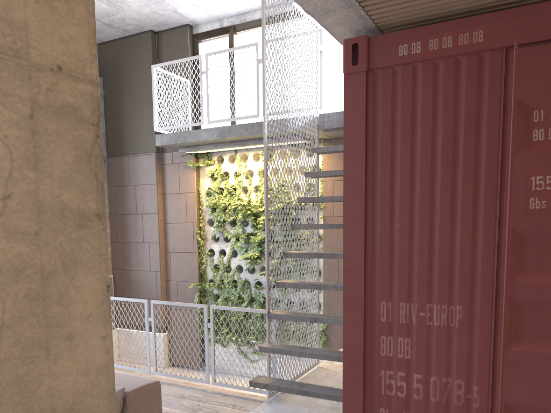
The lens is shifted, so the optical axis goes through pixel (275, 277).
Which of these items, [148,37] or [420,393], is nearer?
[420,393]

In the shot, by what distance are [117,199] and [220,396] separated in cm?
477

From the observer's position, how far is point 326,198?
5.08 metres

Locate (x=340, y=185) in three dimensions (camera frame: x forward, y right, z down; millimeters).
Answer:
(6610, 916, -1294)

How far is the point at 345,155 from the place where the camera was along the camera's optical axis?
3.39m

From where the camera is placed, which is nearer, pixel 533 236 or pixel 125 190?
pixel 533 236

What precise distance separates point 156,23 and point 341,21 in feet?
18.1

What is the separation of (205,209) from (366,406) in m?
5.21

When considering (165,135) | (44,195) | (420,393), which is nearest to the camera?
(44,195)

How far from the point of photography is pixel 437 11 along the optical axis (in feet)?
9.88

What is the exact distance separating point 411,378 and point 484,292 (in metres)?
0.79

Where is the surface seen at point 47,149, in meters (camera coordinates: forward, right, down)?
(1.06, -0.51, -0.29)

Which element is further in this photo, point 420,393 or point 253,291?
point 253,291

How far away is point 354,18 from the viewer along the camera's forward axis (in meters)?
3.08

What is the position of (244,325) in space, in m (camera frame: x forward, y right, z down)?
(7.80, -0.52, 0.79)

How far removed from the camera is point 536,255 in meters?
2.91

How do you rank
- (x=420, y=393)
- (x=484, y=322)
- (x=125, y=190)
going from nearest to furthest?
(x=484, y=322), (x=420, y=393), (x=125, y=190)

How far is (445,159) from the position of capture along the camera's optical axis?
311cm

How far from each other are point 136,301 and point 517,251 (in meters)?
4.41

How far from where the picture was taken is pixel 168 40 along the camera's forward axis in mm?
7783

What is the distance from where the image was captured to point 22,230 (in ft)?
3.33

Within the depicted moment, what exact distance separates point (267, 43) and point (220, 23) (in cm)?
351

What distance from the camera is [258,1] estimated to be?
270 inches
